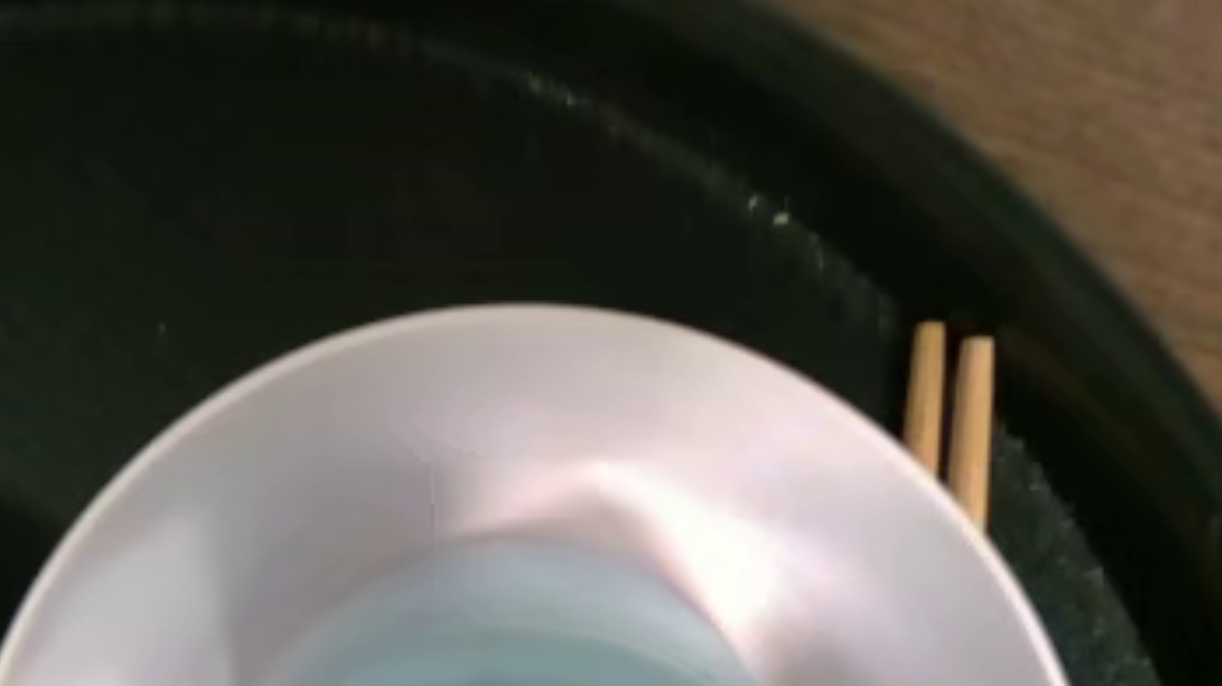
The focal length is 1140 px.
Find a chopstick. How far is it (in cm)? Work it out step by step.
Location: (971, 435)
Opposite edges: (905, 422), (989, 426)
Size in pixels = √((989 - 905)² + (426 - 422)²) = 84 px
Real size ≈ 1.1 cm
Distance = focal length × real size / size in pixels = 1140 × 1.1 / 84 = 14.9 cm
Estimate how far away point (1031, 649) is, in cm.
11.9
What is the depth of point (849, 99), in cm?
15.7
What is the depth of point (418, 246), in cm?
17.3
